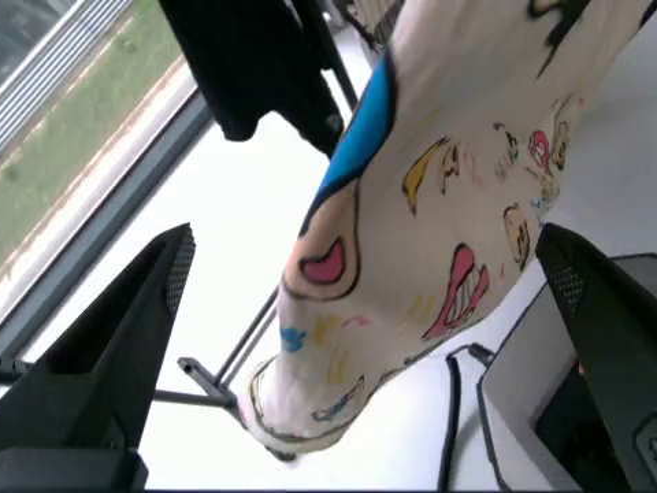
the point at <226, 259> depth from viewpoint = 1.38 metres.
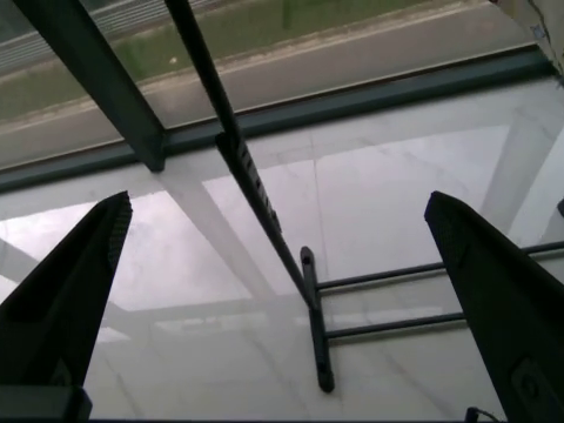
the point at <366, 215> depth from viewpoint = 1.27 metres.
